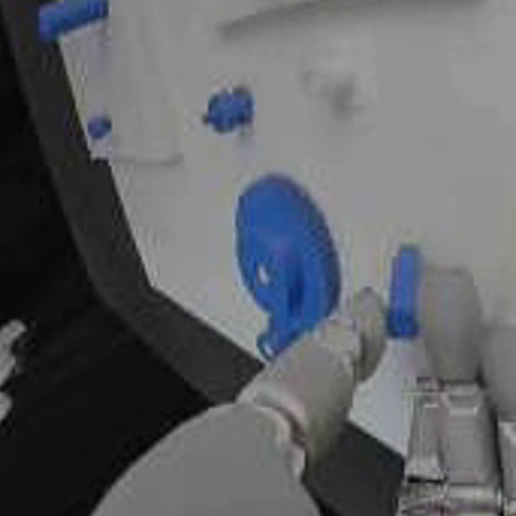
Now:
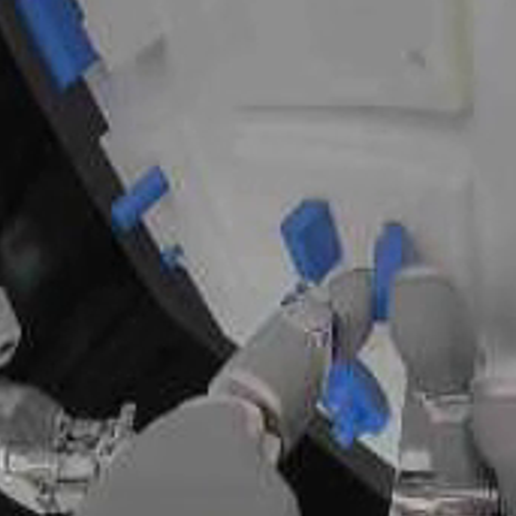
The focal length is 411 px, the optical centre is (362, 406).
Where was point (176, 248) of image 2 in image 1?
[102, 121]
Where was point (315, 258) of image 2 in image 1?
out of view
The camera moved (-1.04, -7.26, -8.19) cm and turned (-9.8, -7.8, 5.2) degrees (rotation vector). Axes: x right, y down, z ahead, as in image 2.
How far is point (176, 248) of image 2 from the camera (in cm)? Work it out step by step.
Match in image 1: (102, 121)
Lens distortion: too large to triangulate
Depth ≈ 29.0 cm
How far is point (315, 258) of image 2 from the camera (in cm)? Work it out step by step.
Match in image 1: out of view, so can't triangulate
Depth ≈ 14.7 cm
